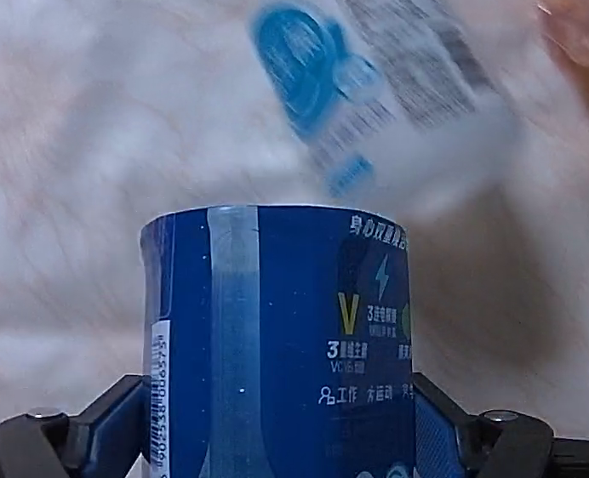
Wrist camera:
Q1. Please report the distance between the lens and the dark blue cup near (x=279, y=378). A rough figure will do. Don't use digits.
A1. Four inches

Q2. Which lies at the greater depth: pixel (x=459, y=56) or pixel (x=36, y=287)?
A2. Pixel (x=36, y=287)

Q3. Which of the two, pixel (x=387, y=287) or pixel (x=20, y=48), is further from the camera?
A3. Pixel (x=20, y=48)

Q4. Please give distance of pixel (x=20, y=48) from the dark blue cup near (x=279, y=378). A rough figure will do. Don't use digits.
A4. Seven inches

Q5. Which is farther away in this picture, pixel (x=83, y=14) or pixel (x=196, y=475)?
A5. Pixel (x=83, y=14)

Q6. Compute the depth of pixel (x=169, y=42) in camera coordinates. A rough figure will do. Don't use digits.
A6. Eight inches

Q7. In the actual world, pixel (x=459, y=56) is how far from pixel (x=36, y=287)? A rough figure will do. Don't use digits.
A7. Six inches

